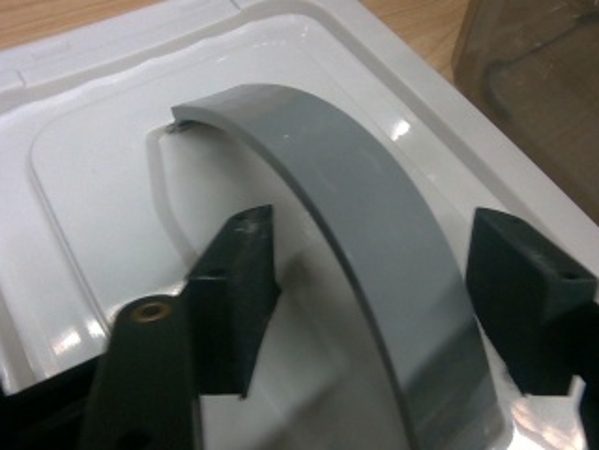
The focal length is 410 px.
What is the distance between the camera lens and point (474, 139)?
0.150 m

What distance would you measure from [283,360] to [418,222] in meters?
0.056

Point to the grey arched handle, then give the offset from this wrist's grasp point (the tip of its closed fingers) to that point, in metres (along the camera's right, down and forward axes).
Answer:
(360,225), offset (-0.008, -0.007, -0.035)

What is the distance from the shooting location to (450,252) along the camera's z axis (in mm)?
82

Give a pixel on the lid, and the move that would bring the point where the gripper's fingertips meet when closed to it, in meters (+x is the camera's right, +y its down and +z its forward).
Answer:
(79, 149), offset (-0.092, -0.033, 0.029)

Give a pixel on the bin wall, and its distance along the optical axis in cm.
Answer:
(594, 120), 15.8 cm

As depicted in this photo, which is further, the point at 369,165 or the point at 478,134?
the point at 478,134

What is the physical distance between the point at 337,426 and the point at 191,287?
63mm

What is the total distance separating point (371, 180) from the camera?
0.083m

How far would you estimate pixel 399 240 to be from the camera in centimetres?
8.0

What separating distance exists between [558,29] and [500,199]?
0.109 meters

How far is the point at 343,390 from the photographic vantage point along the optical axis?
0.109 m

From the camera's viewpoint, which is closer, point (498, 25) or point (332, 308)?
point (332, 308)

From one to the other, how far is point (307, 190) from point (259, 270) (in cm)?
2.0

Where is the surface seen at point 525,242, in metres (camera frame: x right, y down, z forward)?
(0.044, 0.004, 0.076)

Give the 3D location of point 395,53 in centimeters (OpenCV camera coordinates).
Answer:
(4.1, -7.2, 16.9)

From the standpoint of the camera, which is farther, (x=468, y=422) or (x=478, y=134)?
(x=478, y=134)

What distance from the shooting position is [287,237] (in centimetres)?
12.0

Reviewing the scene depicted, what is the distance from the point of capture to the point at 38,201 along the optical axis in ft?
0.431

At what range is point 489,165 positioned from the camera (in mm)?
145
